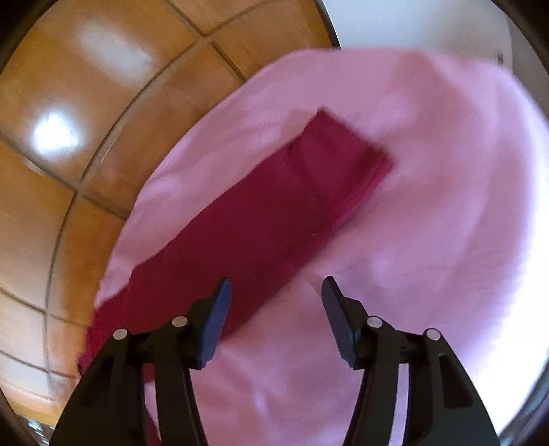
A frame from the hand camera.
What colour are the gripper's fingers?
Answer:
The gripper's fingers are black or very dark grey.
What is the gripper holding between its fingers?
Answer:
Nothing that can be seen.
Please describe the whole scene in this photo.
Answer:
A piece of clothing with a dark red sleeve lies across a pale pink cloth surface. A brown, glossy, padded-looking surface with seams, like upholstery, is visible at the upper left. Two dark gripper fingers with visible screws reach in from the bottom edge.
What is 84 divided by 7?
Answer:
84 divided by 7 is 12.
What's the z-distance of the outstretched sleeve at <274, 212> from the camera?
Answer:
about 19.6 cm
